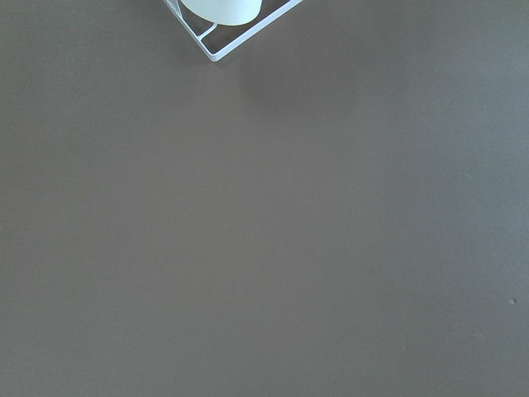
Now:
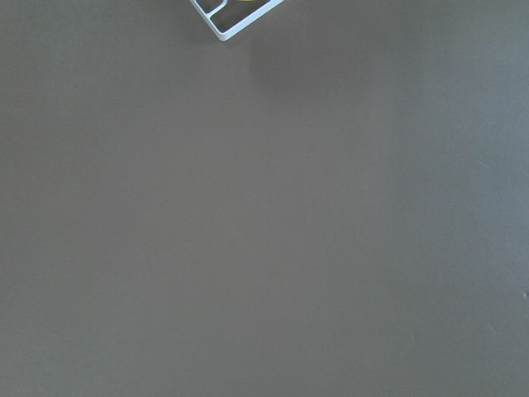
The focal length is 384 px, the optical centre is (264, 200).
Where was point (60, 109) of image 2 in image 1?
[58, 130]
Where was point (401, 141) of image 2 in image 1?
[387, 154]
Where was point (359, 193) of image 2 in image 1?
[347, 205]
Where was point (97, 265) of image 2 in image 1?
[94, 280]
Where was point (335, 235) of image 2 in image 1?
[326, 247]
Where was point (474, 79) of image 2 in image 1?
[457, 94]
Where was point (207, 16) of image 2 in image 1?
[199, 38]
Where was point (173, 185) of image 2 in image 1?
[168, 201]
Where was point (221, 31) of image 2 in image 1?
[212, 53]
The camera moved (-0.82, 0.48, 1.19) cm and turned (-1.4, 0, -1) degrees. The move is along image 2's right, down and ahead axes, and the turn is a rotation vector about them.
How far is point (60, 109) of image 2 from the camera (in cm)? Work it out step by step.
Match in image 1: (58, 130)
Lens distortion: small
Corrected for the turn = (58, 130) rotated by (1.4, 0, 1) degrees = (58, 117)
Disparity in y = 117 - 109 = 8 px, too small to triangulate
Estimated depth ≈ 37.3 cm
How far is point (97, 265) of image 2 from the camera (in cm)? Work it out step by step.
Match in image 1: (94, 280)
Lens distortion: small
Corrected for the turn = (94, 280) rotated by (1.4, 0, 1) degrees = (94, 267)
Disparity in x = 94 - 97 = -3 px, too small to triangulate
Estimated depth ≈ 36.5 cm
